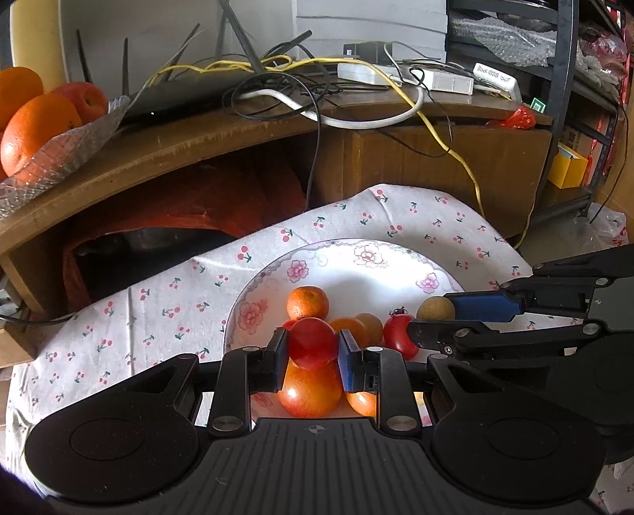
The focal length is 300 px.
In this image, the depth of the surface at [301, 123] is roughly 9.5 inches.
In this image, the depth of the surface at [508, 209] is roughly 17.5 inches.
In this image, the depth of the surface at [243, 277] is roughly 10.7 inches.
In this image, the depth of the surface at [522, 175] is roughly 16.2 inches.
In this image, the depth of the surface at [240, 117] is roughly 9.4 inches.
